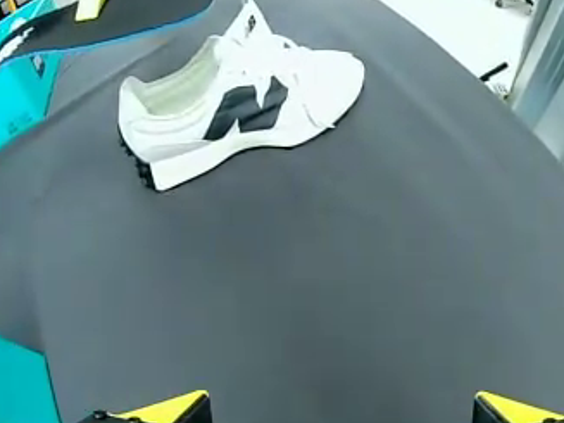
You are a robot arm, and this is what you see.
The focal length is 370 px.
The point at [376, 327] lies at roughly 0.290 metres from the camera.
The point at [50, 313] lies at roughly 0.323 metres from the camera.
The point at [538, 304] lies at roughly 0.281 metres from the camera.
The point at [383, 154] lies at roughly 0.395 metres from the camera.
The point at [200, 401] lies at roughly 0.091 metres from the camera.
